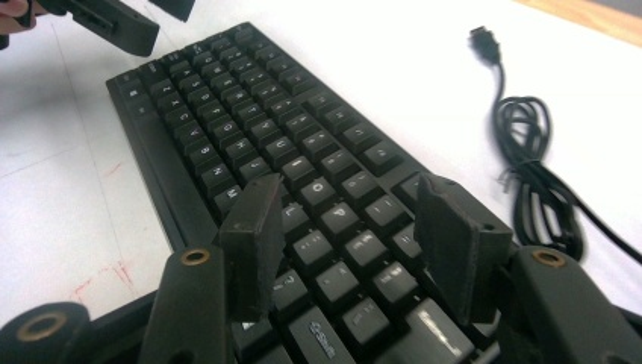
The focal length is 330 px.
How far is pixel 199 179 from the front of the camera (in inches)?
7.13

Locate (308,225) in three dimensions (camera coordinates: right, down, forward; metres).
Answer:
(-0.006, 0.020, 0.155)

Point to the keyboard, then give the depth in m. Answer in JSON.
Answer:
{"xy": [289, 152], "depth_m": 0.183}

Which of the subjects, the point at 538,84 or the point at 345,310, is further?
the point at 538,84

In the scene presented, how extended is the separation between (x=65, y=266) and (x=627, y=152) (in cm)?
32.4

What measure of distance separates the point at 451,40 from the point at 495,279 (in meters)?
0.265

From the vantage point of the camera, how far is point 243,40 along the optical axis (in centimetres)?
26.9

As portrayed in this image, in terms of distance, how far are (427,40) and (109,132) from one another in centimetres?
26.3

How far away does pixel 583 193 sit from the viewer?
18.0 centimetres

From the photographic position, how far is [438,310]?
0.410ft

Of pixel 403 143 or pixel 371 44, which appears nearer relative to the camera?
pixel 403 143

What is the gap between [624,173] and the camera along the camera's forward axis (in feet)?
0.610

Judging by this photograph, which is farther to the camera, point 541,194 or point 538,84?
point 538,84

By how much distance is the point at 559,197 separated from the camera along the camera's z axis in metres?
0.156

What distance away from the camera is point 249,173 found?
175mm

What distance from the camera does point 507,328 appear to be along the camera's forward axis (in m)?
0.067

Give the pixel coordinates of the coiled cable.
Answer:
(538, 182)

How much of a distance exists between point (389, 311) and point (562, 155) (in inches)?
5.99

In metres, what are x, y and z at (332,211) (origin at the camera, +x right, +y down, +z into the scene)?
(0.006, 0.014, 0.156)
